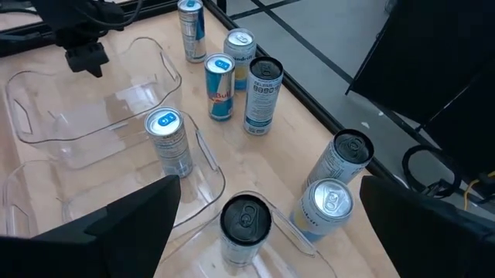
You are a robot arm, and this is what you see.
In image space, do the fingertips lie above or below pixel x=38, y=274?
Above
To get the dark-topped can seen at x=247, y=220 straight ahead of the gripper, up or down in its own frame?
Down
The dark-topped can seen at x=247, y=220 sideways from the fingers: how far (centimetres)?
Left 1.3 cm
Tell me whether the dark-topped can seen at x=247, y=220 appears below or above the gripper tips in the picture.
Below
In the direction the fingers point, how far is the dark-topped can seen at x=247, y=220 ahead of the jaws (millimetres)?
122 mm
